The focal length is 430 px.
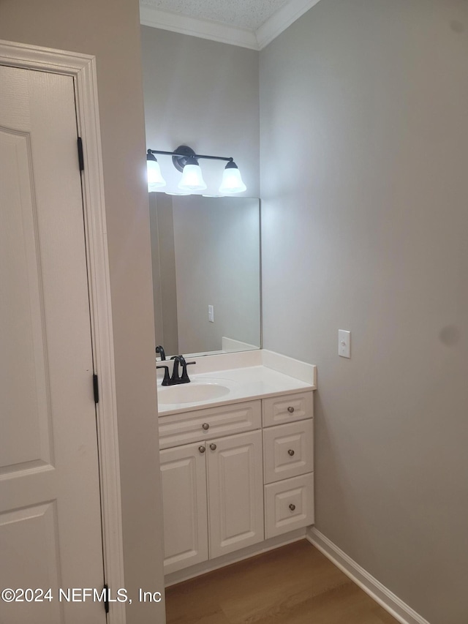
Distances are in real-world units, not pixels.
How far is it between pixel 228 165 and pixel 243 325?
3.13 ft

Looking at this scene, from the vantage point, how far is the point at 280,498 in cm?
225

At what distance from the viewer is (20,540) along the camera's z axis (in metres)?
1.33

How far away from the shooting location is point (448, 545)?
1.61 metres

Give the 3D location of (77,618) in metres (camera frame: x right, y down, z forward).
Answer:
(-0.51, 1.00, 1.41)

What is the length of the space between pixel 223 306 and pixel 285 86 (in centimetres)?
128

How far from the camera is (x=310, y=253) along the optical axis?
2244mm

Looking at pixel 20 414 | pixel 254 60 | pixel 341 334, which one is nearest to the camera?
pixel 20 414

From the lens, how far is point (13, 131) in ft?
4.02

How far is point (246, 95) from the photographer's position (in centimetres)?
255

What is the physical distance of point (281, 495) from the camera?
2.25m

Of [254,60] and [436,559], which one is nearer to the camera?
[436,559]

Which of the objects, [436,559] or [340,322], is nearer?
[436,559]

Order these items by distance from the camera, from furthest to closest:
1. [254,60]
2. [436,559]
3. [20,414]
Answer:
[254,60] → [436,559] → [20,414]

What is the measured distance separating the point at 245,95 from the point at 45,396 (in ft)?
6.81

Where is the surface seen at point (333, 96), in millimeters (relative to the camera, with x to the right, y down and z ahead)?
(463, -1004, 2008)

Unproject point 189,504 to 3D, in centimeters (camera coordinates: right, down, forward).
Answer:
(-21, 90, 201)

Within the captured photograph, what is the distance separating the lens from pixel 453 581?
1598mm

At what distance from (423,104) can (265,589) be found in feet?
7.17

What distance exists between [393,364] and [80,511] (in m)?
1.30

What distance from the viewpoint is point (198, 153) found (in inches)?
97.4

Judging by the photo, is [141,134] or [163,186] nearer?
[141,134]

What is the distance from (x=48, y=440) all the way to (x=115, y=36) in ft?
4.13
